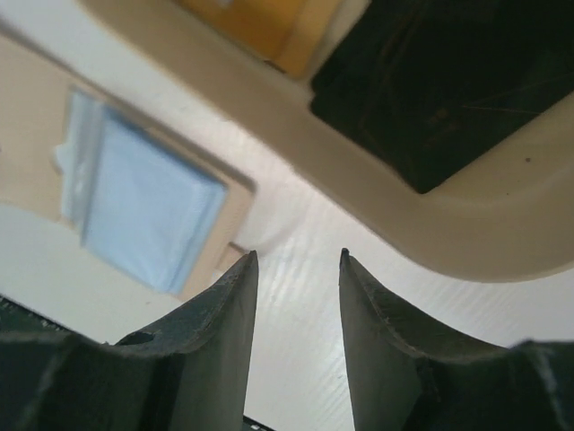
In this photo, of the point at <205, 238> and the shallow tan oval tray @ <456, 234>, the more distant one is the point at <205, 238>.
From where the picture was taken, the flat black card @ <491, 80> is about 11.9 cm away.
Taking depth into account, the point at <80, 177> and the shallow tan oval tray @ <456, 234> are 19.3 cm apart.
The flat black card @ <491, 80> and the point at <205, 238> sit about 15.2 cm from each other.
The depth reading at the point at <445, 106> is 12.7 cm.
